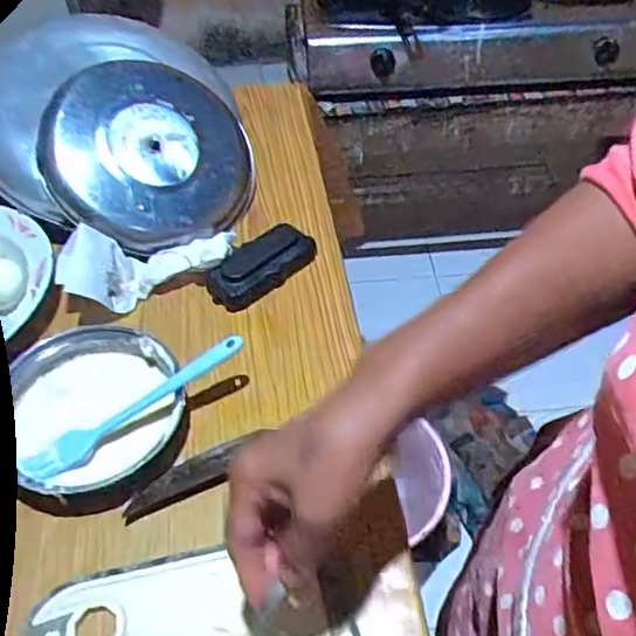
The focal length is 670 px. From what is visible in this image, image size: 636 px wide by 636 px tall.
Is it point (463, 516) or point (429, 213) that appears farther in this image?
point (429, 213)

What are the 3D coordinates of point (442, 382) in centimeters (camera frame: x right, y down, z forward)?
(6.5, 3.4, 34.6)

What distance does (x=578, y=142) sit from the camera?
1.333 m

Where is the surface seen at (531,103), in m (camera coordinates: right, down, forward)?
(0.413, -0.416, 1.292)

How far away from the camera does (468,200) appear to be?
1.421 metres

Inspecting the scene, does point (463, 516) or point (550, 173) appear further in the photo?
point (550, 173)

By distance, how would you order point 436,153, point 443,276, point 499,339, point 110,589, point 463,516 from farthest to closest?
point 443,276, point 436,153, point 463,516, point 110,589, point 499,339

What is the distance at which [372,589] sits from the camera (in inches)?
17.48

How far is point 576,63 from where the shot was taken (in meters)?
1.261

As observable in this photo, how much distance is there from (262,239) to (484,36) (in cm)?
85.4

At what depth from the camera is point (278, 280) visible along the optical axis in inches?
24.10

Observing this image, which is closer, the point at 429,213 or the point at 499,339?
the point at 499,339

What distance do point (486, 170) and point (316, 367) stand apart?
0.954 metres

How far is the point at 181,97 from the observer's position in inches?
26.50

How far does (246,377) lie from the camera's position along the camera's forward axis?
554mm

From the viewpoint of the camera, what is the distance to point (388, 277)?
1626 millimetres

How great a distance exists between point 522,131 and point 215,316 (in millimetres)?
955

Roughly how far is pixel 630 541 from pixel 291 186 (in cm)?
58.1

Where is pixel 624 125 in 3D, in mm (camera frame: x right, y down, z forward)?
(604, -379, 1312)

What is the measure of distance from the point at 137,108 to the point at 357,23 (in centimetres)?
76.4

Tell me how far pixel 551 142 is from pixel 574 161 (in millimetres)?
73

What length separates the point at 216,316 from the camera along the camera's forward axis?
59.9 centimetres

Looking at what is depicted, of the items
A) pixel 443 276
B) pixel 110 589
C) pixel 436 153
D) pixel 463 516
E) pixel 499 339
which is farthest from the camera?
pixel 443 276
